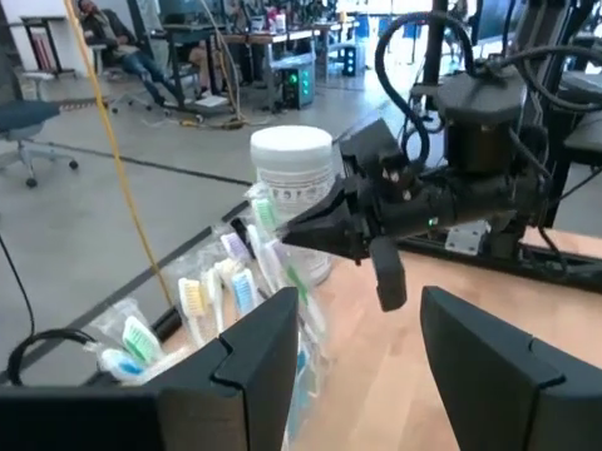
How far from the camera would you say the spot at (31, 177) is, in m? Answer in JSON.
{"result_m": 3.092}
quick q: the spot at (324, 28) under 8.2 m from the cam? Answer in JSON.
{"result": true}
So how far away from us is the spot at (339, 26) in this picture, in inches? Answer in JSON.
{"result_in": 201.5}
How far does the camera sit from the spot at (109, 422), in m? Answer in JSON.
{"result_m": 0.037}
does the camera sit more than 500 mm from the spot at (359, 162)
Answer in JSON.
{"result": false}
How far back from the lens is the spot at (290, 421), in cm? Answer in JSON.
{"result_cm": 36.9}
